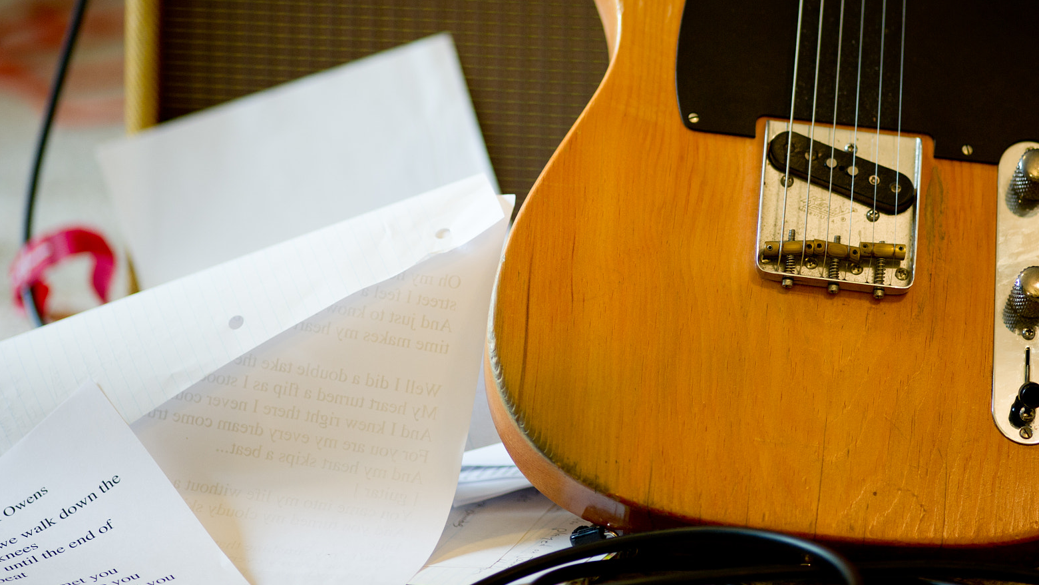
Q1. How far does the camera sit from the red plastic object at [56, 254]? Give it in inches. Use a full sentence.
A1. The camera sees the red plastic object at [56, 254] at a depth of 32.5in.

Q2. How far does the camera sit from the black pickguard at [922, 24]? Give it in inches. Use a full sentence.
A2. The camera sees the black pickguard at [922, 24] at a depth of 25.6in.

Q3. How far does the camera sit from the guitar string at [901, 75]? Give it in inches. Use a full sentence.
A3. The camera sees the guitar string at [901, 75] at a depth of 25.2in.

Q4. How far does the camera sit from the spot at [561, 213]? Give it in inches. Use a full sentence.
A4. The camera sees the spot at [561, 213] at a depth of 23.4in.

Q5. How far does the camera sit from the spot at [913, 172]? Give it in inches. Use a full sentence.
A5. The camera sees the spot at [913, 172] at a depth of 24.5in.

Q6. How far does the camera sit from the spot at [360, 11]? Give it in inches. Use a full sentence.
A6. The camera sees the spot at [360, 11] at a depth of 36.1in.

